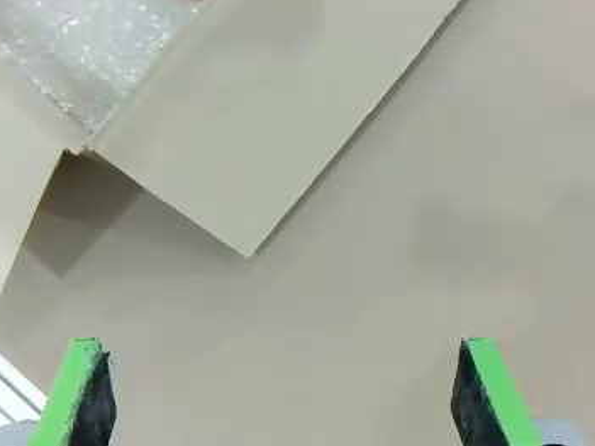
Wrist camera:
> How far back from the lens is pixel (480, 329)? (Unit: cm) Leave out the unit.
40.0
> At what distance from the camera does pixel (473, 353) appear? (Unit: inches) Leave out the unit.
5.0
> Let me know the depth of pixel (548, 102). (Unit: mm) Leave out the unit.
401
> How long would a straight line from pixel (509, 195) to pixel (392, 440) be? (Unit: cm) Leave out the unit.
18.5
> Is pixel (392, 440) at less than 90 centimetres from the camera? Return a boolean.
true
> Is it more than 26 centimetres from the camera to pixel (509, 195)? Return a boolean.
true
